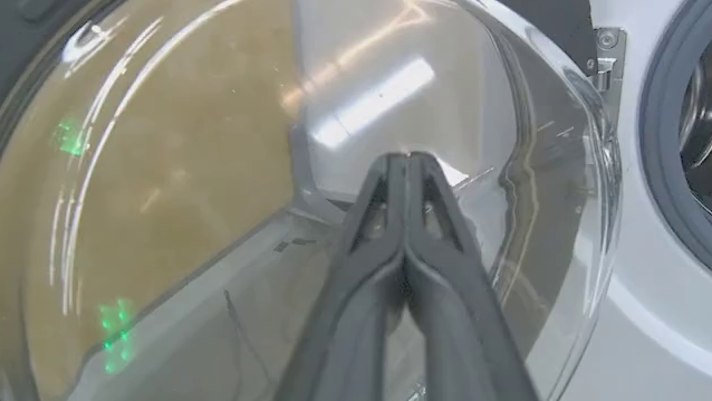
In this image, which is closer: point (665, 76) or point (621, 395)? point (665, 76)
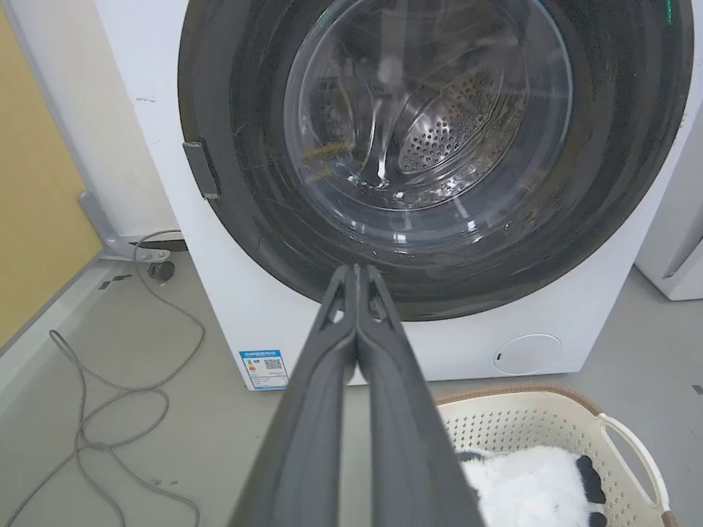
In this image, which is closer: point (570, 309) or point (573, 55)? point (573, 55)
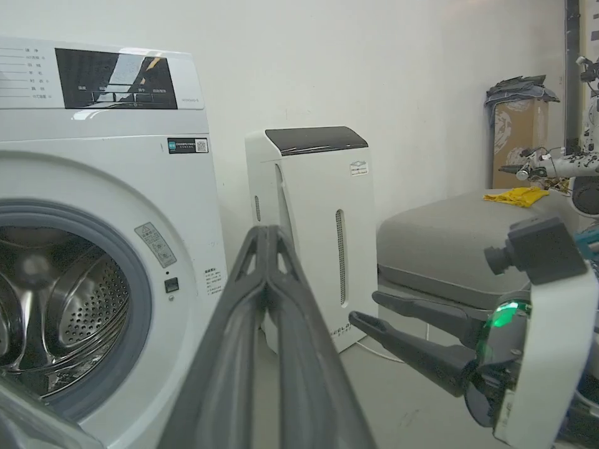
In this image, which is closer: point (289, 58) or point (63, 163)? point (63, 163)
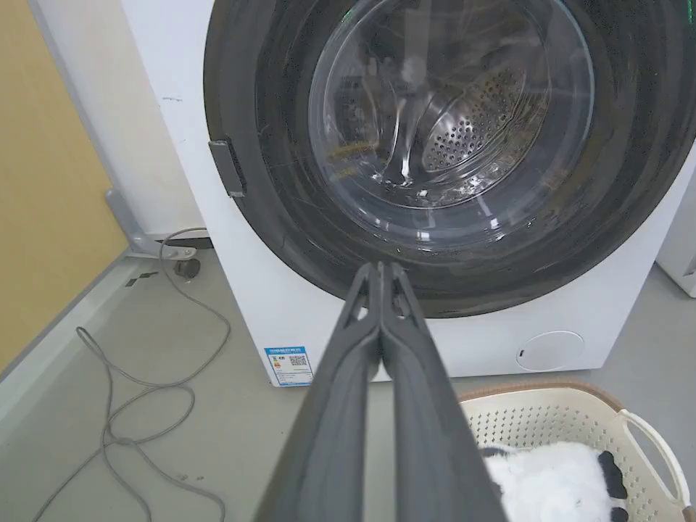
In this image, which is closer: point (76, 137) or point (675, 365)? point (675, 365)
